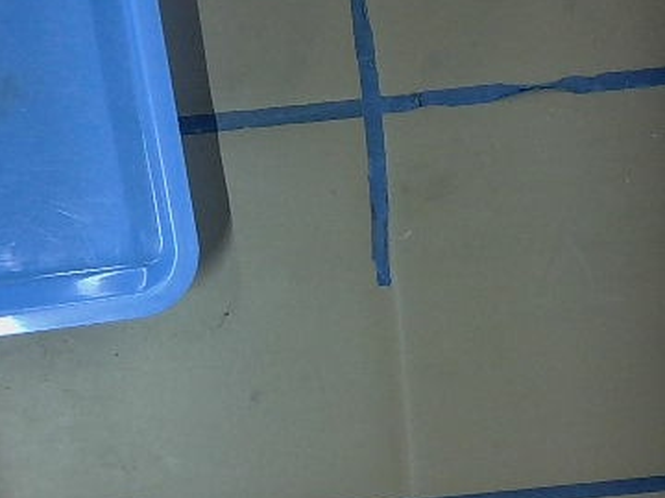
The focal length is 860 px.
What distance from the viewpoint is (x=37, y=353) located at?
50.3 centimetres

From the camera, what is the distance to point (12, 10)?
1.510 ft

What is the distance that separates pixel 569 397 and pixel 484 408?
0.164 ft

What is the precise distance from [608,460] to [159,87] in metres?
0.34

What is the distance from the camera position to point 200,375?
50.4 cm

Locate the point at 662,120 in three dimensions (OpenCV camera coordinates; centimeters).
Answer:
(18.2, -7.1, 47.0)

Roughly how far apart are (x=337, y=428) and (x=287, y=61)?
215 mm

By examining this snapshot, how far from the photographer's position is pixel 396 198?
480 mm

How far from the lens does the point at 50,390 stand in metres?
0.51

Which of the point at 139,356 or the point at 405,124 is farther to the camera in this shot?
the point at 139,356

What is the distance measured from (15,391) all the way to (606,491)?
0.35m

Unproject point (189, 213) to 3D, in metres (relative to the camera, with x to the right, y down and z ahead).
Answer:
(-0.075, -0.019, 0.454)

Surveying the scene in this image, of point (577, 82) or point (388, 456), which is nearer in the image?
point (577, 82)

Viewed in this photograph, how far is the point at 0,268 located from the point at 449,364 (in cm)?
26.2

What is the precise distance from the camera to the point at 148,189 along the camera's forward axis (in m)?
0.48

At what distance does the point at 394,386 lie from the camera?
1.654ft

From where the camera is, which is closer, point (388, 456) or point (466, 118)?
point (466, 118)

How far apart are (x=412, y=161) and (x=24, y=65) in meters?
0.22

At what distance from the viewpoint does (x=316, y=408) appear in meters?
0.51

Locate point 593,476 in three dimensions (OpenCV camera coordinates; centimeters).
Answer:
(15.6, 13.6, 51.6)

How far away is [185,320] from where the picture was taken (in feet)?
1.63
